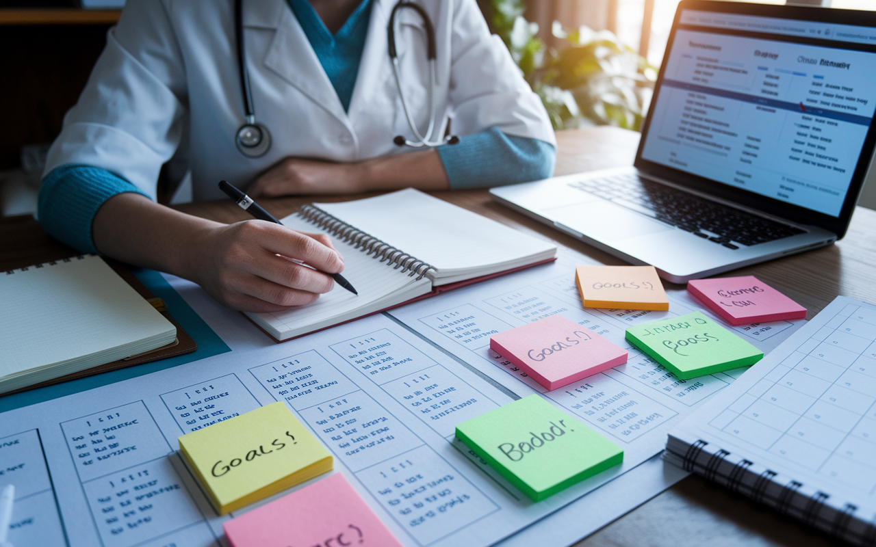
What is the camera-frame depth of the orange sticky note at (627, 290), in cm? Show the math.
Edge pixels: (577, 287), (663, 288)
Actual size parallel to the image plane ≈ 10.0 cm
Size in pixels = √((663 − 577)² + (288 − 287)²) = 86 px
Focal length ≈ 590 px
Depth = focal length × actual size / size in pixels = 590 × 10.0 / 86 = 68.6 cm
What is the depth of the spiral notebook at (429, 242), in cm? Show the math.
Edge pixels: (247, 316), (522, 232)
Actual size parallel to the image plane ≈ 36.9 cm
Size in pixels = √((522 − 247)² + (316 − 232)²) = 288 px
Depth = focal length × actual size / size in pixels = 590 × 36.9 / 288 = 75.6 cm
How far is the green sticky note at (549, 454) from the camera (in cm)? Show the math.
Edge pixels: (455, 431), (622, 459)
Actual size parallel to the image plane ≈ 12.5 cm
Size in pixels = √((622 − 455)² + (459 − 431)²) = 169 px
Depth = focal length × actual size / size in pixels = 590 × 12.5 / 169 = 43.6 cm
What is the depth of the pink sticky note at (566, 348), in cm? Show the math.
Edge pixels: (490, 341), (627, 358)
Actual size parallel to the image plane ≈ 13.2 cm
Size in pixels = √((627 − 490)² + (358 − 341)²) = 138 px
Depth = focal length × actual size / size in pixels = 590 × 13.2 / 138 = 56.4 cm
